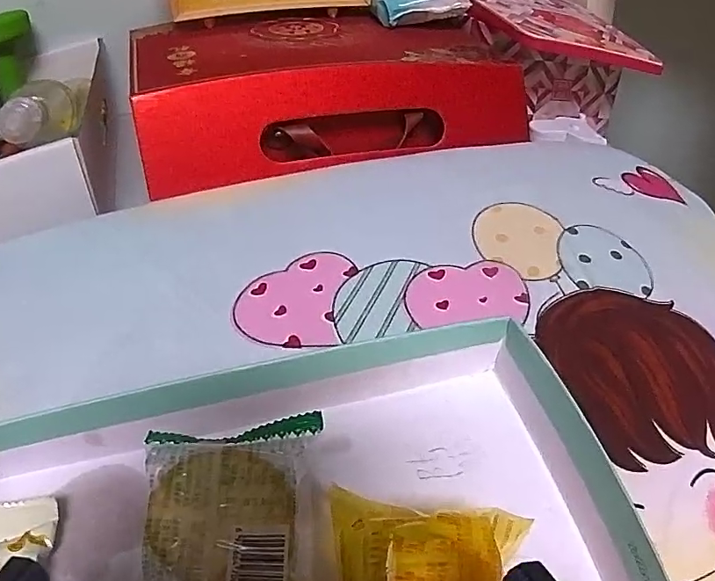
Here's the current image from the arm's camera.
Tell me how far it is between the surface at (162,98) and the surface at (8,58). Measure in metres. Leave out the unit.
0.29
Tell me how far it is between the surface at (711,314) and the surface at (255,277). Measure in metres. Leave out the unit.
0.25
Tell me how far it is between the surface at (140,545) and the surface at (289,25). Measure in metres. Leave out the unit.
0.49
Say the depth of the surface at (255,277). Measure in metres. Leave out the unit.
0.27
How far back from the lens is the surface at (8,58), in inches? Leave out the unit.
19
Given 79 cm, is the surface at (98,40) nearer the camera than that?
Yes.
